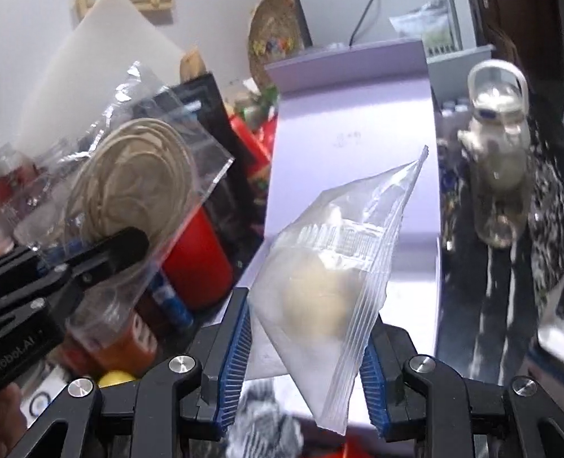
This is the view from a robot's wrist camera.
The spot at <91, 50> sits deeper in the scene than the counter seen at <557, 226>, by 10.0 centimeters.
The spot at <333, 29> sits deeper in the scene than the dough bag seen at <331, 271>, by 82.0 centimeters.
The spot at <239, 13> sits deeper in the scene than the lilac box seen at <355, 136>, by 37.7 centimeters.
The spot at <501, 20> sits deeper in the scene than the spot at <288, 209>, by 209.6 centimeters.
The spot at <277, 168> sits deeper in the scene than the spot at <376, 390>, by 39.3 centimeters.
